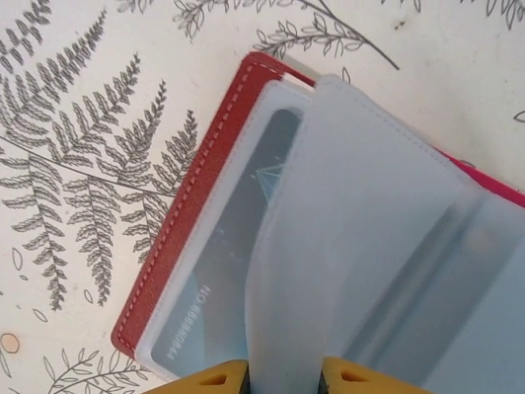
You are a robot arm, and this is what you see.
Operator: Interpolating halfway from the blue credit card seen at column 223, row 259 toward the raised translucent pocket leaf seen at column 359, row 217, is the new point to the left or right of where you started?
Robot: right
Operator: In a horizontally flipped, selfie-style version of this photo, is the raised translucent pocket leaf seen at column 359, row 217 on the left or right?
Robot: left
